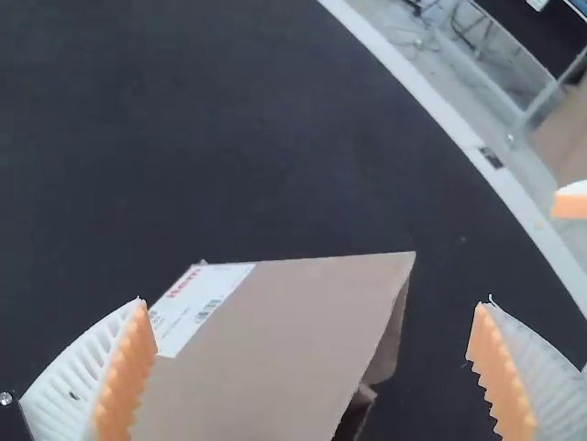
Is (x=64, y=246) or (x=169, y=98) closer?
(x=64, y=246)

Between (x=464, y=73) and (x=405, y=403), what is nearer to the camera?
(x=405, y=403)

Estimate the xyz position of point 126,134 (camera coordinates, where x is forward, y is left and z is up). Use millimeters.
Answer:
(429, 175, 87)

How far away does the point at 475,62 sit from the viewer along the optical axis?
358.3 centimetres

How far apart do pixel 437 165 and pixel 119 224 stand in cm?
45.2

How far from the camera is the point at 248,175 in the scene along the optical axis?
0.474 m

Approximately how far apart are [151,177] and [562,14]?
247.0cm

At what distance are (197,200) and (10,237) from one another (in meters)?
0.172

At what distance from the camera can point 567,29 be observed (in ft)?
6.978

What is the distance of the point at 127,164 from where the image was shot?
40.8 centimetres

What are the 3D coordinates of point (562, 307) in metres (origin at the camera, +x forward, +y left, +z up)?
(0.622, -0.343, -0.108)

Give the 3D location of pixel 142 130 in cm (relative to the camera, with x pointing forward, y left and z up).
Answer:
(44.2, 16.3, 9.3)

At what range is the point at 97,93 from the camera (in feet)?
1.458

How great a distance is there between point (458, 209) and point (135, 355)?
1.852 feet

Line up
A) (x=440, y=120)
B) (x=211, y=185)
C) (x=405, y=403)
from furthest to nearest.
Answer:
(x=440, y=120), (x=211, y=185), (x=405, y=403)

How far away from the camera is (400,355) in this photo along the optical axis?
42.2cm

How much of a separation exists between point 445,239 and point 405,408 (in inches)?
9.49

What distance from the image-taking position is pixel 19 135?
36.3 centimetres

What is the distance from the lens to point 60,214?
34.1cm

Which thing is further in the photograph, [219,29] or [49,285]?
[219,29]

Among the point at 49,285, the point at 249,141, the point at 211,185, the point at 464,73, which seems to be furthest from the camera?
the point at 464,73

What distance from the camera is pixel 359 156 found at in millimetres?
590

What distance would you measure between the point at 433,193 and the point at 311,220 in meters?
0.211
